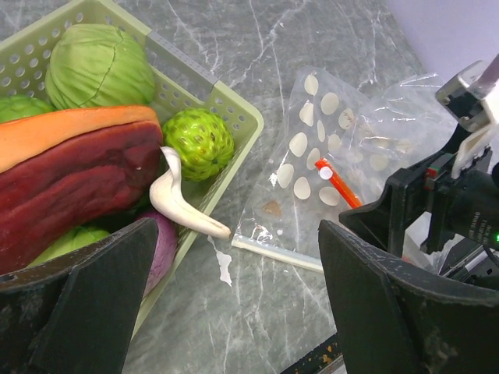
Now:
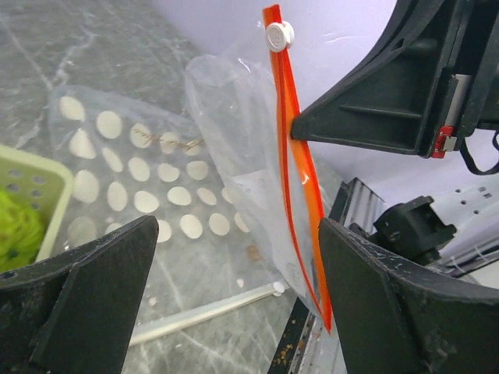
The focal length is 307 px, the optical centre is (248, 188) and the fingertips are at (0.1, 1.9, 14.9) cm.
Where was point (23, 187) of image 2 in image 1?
[231, 120]
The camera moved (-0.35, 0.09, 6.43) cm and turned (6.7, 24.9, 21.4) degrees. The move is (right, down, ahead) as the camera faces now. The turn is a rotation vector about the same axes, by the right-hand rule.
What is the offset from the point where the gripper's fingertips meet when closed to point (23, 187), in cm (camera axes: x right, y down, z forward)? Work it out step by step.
Match in image 1: (231, 120)
Lens distortion: small
With the camera's turn undone = (231, 120) rotated by (-6.7, -24.9, -21.4) degrees = (68, 189)
Disparity in x = 68 − 23 = 45 px
Pixels from centre = 68 − 248 = -180 px
Depth = (focal length × move right − pixels from centre × move ahead) / disparity = (307 × (-0.35) − (-180) × 6.43) / 45 = (-107.45 − (-1157.4)) / 45 = 1049.95 / 45 = 23.3 cm
Right of the camera ≈ -17.4 cm
Down from the camera ≈ -0.1 cm
Offset = (right, down, depth) − fingertips = (-17.4, -0.1, 23.3) − (0.1, 1.9, 14.9) = (-17.5, -2.0, 8.4) cm
Would closing now pinch that exact spot? no
